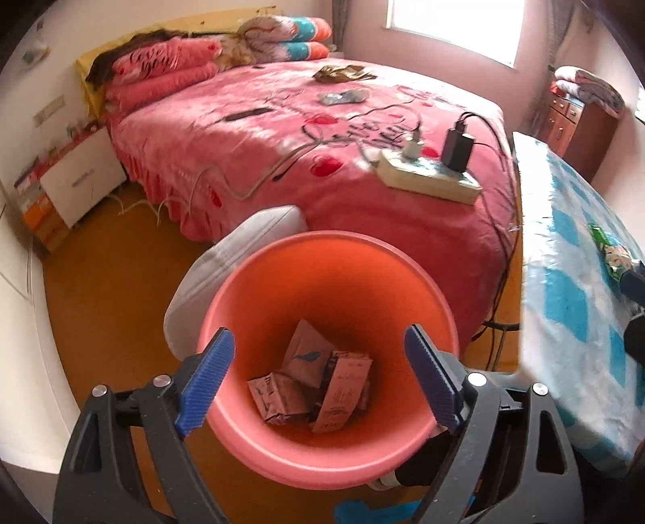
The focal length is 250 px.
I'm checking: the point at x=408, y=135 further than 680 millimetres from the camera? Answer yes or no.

no

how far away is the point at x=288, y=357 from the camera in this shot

334 millimetres

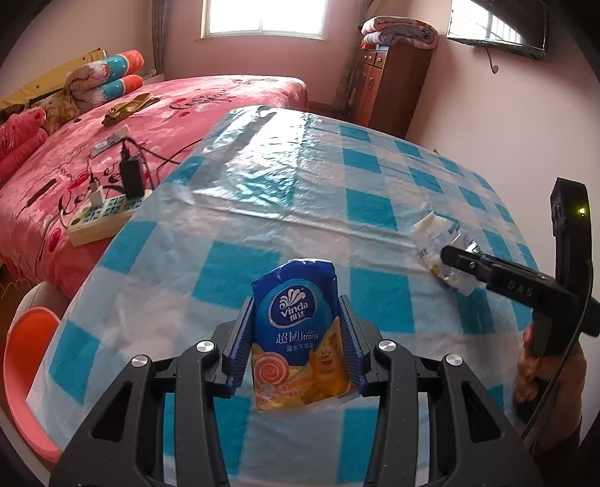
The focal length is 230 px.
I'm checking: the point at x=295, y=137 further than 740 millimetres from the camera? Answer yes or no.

no

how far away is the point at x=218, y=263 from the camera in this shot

168 millimetres

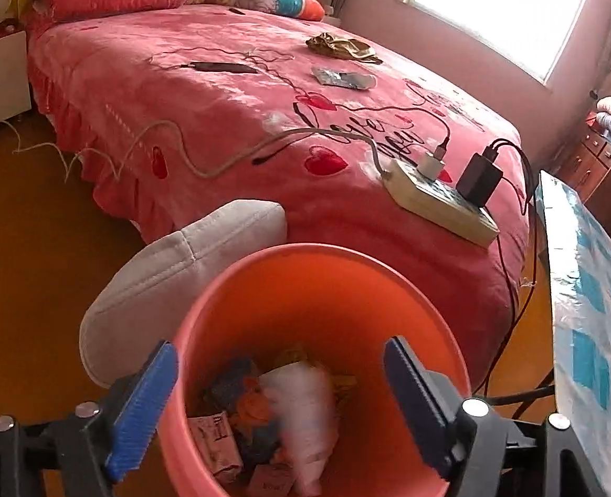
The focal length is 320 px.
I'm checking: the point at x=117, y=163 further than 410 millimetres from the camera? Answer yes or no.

yes

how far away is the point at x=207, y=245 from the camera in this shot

262 millimetres

